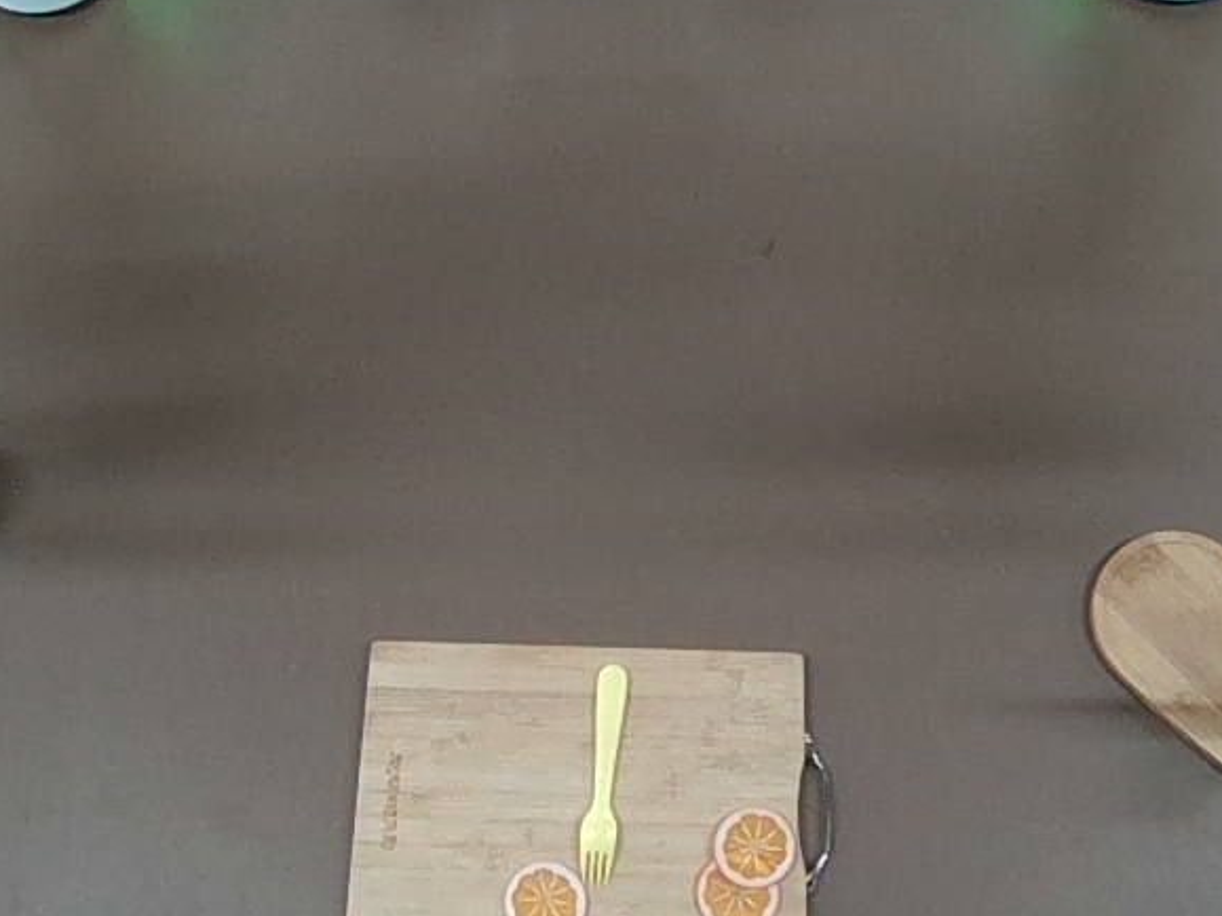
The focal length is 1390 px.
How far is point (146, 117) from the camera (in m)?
1.249
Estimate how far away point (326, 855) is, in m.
1.025
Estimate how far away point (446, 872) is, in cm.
100.3
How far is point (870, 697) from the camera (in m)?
1.061
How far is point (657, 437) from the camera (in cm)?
113.6
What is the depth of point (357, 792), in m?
1.028
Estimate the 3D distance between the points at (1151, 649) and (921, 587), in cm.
17.7
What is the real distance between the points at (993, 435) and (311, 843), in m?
0.619
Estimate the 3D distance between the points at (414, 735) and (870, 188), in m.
0.601
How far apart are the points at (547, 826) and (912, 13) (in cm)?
79.3
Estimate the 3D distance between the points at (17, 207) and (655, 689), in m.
0.701
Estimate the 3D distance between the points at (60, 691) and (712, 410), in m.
0.557
